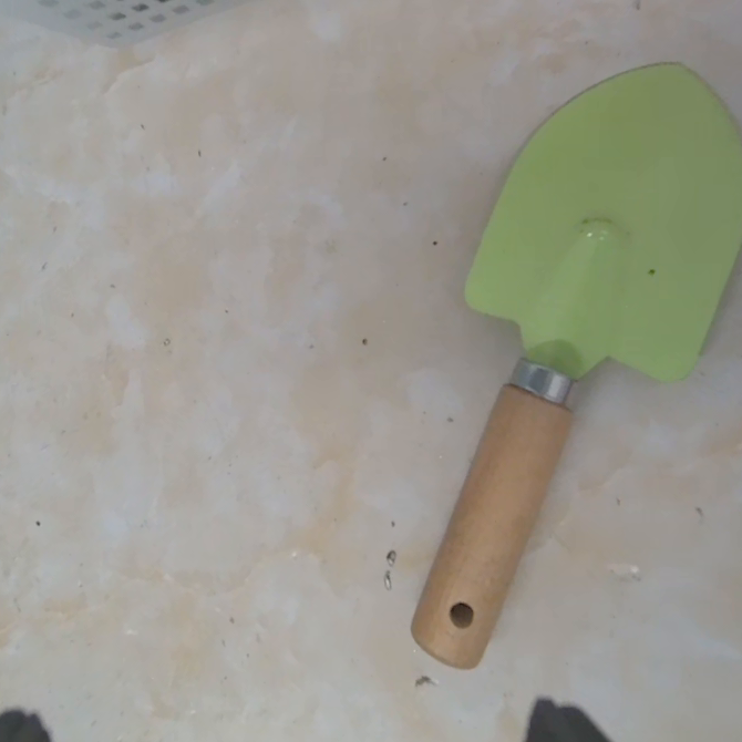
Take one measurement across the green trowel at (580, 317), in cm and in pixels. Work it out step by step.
Real span ≈ 18.8 cm
Endpoints: (445, 663), (680, 66)
Span in the image = √((680 − 445)² + (663 − 66)²) = 642 px
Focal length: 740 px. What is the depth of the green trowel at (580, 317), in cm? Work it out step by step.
Distance from the camera = focal length × real span / span in the image = 740 × 18.8 / 642 = 21.7 cm
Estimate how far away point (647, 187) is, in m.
0.230
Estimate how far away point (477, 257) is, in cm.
24.7
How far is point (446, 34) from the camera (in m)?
0.270
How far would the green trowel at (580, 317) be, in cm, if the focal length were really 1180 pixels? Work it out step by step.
Distance from the camera = focal length × real span / span in the image = 1180 × 18.8 / 642 = 34.6 cm
